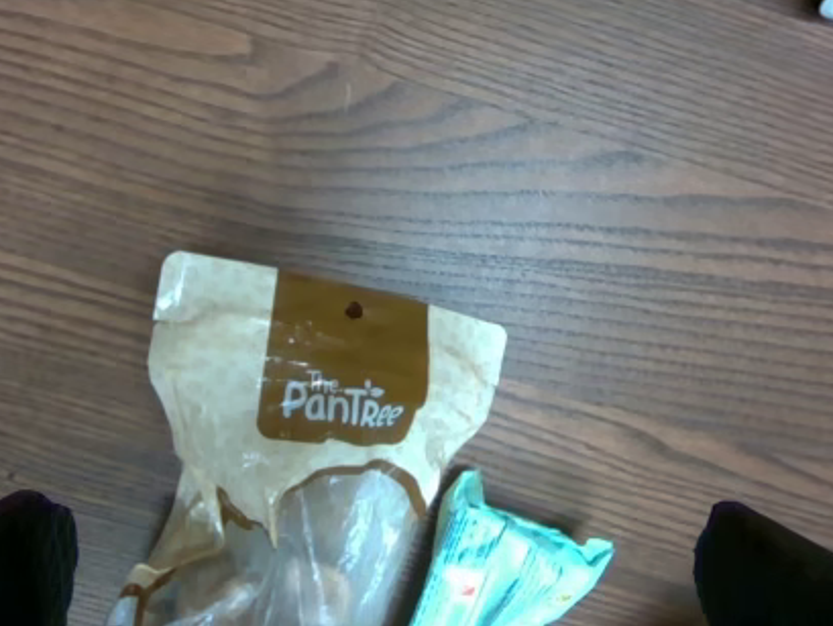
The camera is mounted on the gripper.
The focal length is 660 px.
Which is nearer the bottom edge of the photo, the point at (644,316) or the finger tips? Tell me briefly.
The finger tips are closer to the bottom edge than the point at (644,316).
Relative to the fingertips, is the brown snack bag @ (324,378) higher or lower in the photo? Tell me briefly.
The brown snack bag @ (324,378) is higher in the photo.
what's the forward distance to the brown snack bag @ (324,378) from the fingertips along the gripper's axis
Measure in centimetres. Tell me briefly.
I'd say 14.2cm.
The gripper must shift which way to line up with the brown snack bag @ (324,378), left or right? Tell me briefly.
From what I can see, left.
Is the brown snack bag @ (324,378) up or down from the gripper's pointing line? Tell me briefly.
You'd move down.
